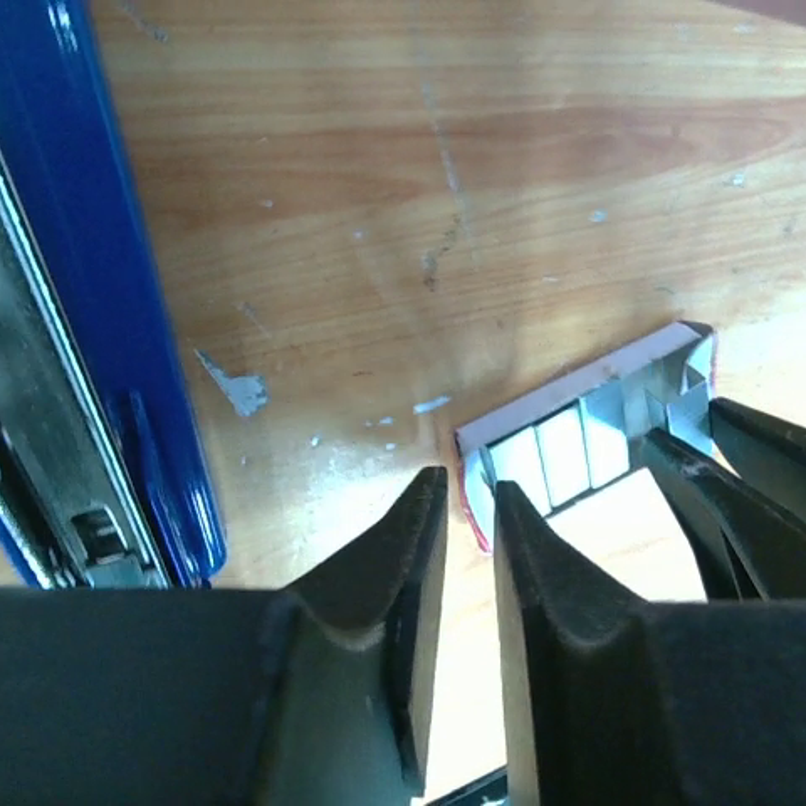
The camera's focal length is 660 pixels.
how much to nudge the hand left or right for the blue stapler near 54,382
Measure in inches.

2.0 left

